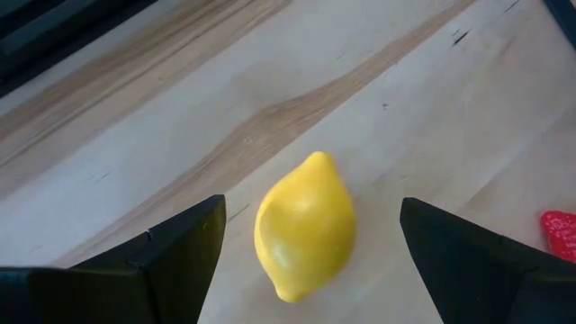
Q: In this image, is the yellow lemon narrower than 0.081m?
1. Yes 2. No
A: 1
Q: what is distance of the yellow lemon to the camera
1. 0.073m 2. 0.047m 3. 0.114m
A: 3
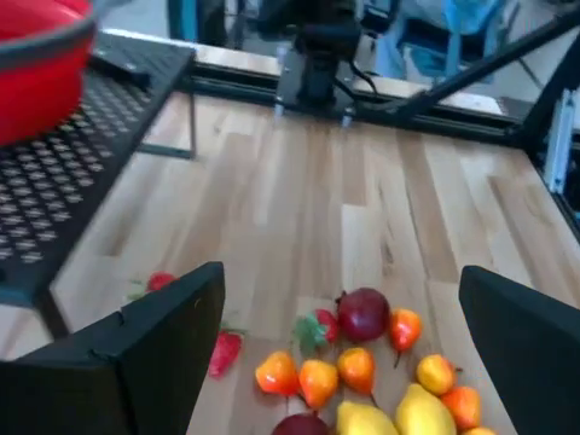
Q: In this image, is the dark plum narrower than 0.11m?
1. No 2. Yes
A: 2
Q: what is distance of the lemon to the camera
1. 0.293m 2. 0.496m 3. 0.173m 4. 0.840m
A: 1
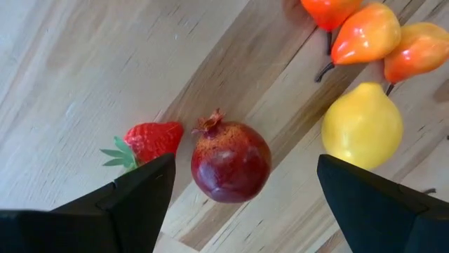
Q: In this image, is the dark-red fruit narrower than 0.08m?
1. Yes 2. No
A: 1
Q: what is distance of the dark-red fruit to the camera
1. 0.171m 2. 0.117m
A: 2
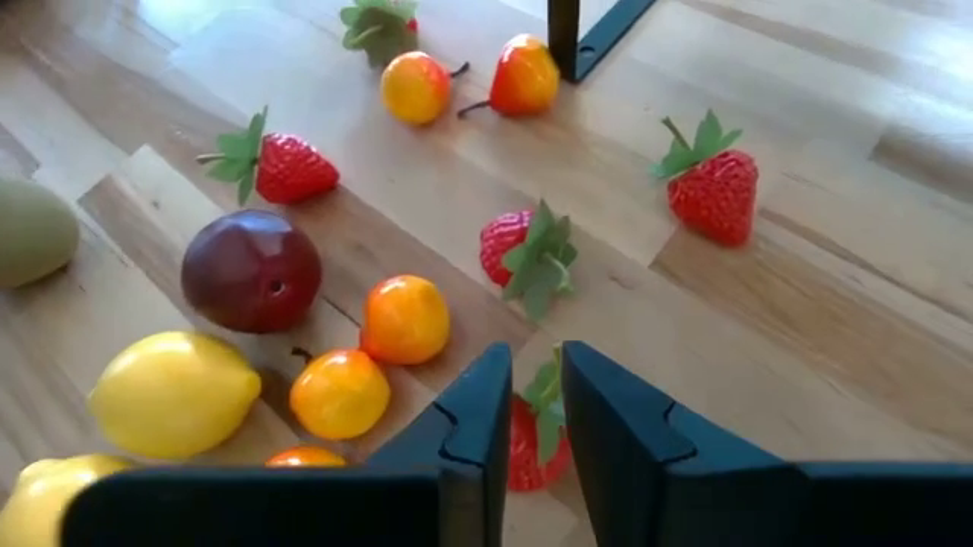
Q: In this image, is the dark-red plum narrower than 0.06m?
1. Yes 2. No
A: 1
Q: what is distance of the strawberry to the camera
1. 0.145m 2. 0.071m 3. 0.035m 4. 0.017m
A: 1
